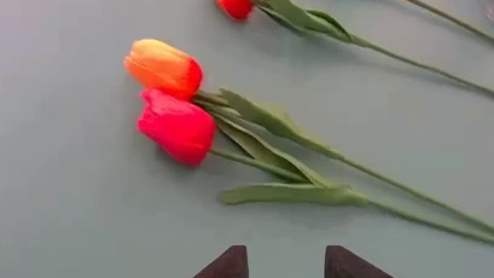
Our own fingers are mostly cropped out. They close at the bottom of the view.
How far to go forward till I'm level with the red tulip located at column 178, row 125? [cm] Roughly is fine.
Answer:
Approximately 12 centimeters.
Could you tell me the side and height adjustment to line the gripper up with the red tulip located at column 178, row 125? [cm] Roughly is fine.
Answer:
5 centimeters left; 2 centimeters up.
